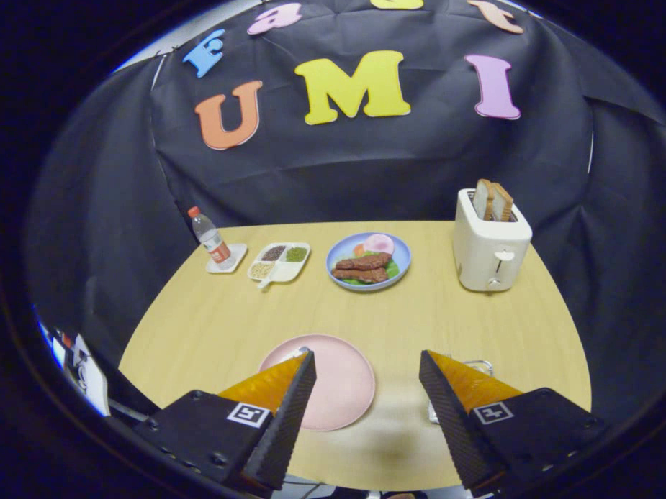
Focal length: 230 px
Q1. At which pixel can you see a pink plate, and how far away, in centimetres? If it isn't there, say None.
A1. (x=344, y=385), 31.1 cm

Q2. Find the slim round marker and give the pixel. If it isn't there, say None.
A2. None

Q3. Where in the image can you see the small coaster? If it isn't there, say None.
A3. (x=227, y=261)

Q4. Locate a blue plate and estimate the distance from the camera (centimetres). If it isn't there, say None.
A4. (x=368, y=261), 51.5 cm

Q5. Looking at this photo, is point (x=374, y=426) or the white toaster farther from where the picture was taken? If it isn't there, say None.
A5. The white toaster

